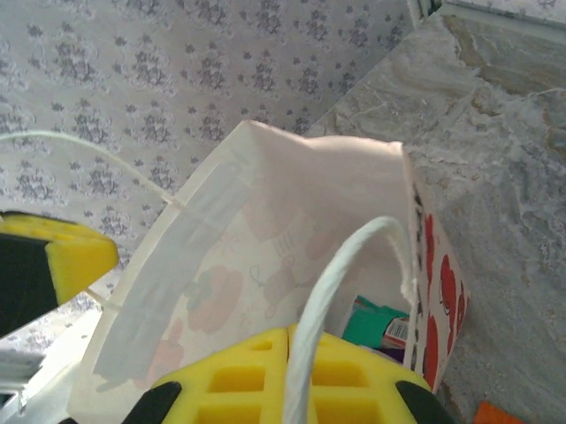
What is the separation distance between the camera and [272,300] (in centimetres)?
31.4

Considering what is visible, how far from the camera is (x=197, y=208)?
0.761 feet

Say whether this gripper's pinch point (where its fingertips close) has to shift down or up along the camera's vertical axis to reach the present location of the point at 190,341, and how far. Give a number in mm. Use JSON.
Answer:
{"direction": "down", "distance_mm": 63}

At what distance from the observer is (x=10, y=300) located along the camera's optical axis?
0.565ft

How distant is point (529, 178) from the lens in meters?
0.369

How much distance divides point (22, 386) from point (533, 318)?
33.49 inches

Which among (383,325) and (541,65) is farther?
(541,65)

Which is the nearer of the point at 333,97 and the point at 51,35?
the point at 51,35

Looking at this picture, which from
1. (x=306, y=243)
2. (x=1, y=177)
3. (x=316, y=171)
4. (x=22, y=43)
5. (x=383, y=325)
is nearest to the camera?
(x=316, y=171)

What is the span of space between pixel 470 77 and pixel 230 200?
0.403 meters

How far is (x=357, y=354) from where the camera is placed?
2.87 inches

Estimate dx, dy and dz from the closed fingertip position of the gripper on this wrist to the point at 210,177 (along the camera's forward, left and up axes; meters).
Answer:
(0.134, 0.050, 0.058)

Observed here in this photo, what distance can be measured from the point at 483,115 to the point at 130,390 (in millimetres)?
470

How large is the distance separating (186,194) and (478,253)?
30.6cm

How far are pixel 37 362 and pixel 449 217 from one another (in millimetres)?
790

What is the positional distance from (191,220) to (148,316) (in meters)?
0.071

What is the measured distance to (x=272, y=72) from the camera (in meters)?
0.550

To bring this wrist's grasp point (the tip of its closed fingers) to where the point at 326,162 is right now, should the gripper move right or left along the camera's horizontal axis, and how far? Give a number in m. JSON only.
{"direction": "right", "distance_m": 0.025}

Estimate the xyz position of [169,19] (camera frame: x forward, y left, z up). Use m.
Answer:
(0.439, 0.147, 0.247)

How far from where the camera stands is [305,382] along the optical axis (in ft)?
0.203

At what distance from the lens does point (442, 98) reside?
47.1 cm

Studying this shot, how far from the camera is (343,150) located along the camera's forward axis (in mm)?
188

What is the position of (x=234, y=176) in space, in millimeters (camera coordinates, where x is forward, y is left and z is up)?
(237, 34, 25)

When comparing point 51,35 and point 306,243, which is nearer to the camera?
point 306,243

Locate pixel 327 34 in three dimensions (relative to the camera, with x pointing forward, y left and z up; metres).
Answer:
(0.555, -0.070, 0.289)

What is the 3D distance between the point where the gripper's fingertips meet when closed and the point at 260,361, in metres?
0.023

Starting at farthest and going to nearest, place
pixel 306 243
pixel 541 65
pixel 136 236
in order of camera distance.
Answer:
pixel 136 236
pixel 541 65
pixel 306 243
